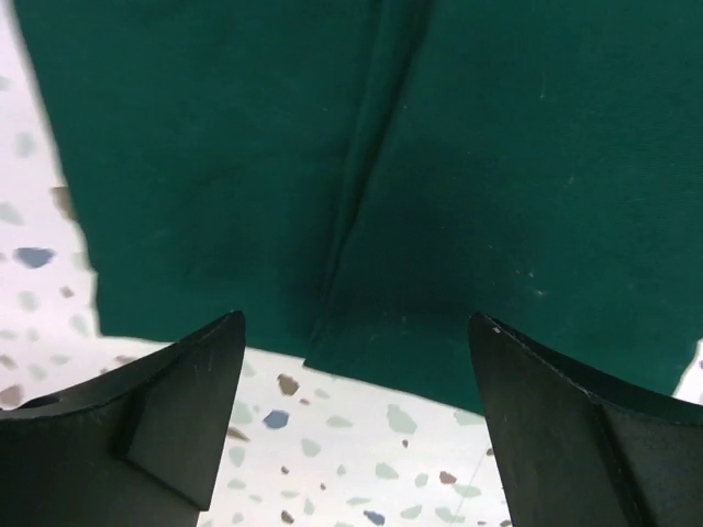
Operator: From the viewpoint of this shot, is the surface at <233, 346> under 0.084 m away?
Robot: No
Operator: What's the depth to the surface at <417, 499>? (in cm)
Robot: 25.0 cm
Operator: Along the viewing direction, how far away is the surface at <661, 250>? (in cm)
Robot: 16.1 cm
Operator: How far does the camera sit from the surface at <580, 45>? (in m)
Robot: 0.135 m
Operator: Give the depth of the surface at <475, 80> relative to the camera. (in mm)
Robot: 142 mm
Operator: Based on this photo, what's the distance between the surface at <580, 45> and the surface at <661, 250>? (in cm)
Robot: 8.2 cm
